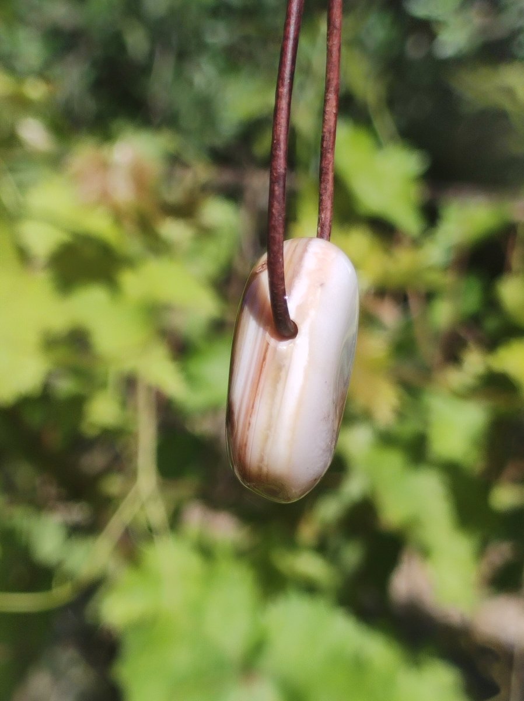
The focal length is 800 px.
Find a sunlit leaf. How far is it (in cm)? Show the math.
Pixel: (381, 177)
Endpoints: (339, 124), (422, 226)
Apparent size = sqrt((422 - 339)^2 + (226 - 124)^2) = 132 px
Actual size ≈ 5.5 cm
Distance = focal length * actual size / apparent size = 800 * 5.5 / 132 = 33.3 cm
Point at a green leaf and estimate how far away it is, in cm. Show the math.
Pixel: (416, 512)
Endpoints: (355, 427), (477, 597)
Apparent size = sqrt((477 - 355)^2 + (597 - 427)^2) = 209 px
Actual size ≈ 8.7 cm
Distance = focal length * actual size / apparent size = 800 * 8.7 / 209 = 33.3 cm
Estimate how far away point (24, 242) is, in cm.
31.4
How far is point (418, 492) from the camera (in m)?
0.34
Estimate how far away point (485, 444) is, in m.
0.33
